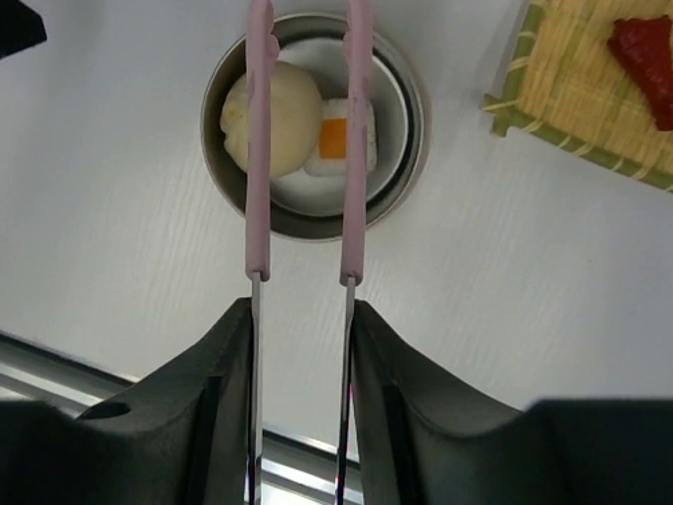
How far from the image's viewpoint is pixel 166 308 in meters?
0.340

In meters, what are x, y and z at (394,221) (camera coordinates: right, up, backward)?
(0.034, 0.018, -0.313)

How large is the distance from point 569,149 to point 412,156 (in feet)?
0.269

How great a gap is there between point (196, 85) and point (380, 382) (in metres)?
0.260

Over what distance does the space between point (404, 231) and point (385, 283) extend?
0.112 feet

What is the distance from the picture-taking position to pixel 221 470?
0.277 ft

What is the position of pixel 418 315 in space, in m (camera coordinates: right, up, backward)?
(0.050, -0.039, -0.326)

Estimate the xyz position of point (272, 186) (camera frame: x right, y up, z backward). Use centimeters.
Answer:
(-3.8, 3.9, -31.1)

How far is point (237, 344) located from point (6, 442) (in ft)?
0.250

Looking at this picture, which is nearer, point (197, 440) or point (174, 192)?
point (197, 440)

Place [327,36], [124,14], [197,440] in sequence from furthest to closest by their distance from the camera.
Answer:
1. [124,14]
2. [327,36]
3. [197,440]

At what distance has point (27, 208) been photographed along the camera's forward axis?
33.1 cm

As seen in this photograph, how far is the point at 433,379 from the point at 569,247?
0.814ft

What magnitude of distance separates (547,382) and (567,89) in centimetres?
17.3

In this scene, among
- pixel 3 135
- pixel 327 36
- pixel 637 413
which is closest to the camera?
pixel 637 413

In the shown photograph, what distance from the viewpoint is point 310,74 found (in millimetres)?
287

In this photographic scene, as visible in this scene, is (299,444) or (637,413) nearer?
(637,413)

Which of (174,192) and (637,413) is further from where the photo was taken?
(174,192)

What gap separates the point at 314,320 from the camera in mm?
333

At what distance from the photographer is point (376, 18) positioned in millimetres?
285

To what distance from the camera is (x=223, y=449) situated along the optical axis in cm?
8.5

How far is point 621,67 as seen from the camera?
0.276m

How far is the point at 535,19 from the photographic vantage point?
0.268m
